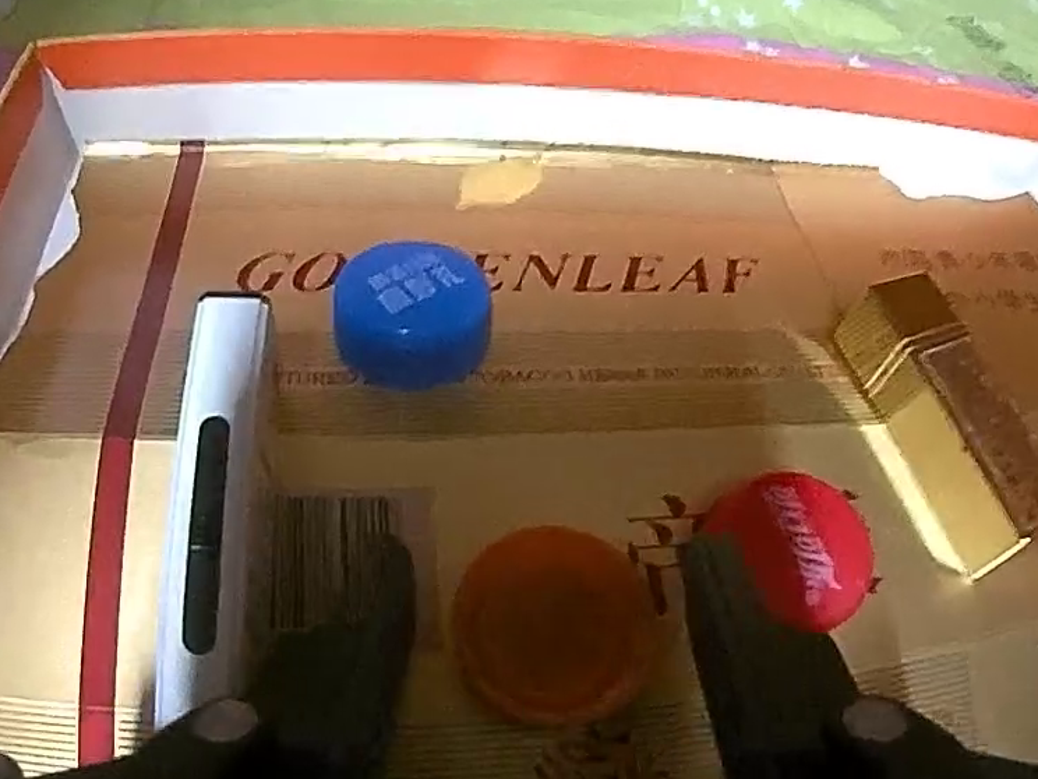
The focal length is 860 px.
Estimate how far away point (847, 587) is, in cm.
13.1
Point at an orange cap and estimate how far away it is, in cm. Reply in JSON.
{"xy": [554, 635], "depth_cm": 12.4}
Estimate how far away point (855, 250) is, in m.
0.20
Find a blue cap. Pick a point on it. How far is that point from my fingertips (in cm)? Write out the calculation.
Where the fingertips would meet: at (556, 559), depth: about 13.1 cm
Blue cap: at (408, 300), depth: about 15.2 cm
Forward = object depth - fingertip depth = 15.2 - 13.1 = 2.1 cm
Right of the fingertips: about -2.7 cm
Down from the fingertips: about -4.1 cm
Total distance = sqrt(forward^2 + right^2 + down^2) = sqrt(2.1^2 + (-2.7)^2 + (-4.1)^2) = 5.3 cm
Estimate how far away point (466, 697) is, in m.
0.12
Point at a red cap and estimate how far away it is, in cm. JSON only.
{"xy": [802, 540], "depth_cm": 13.3}
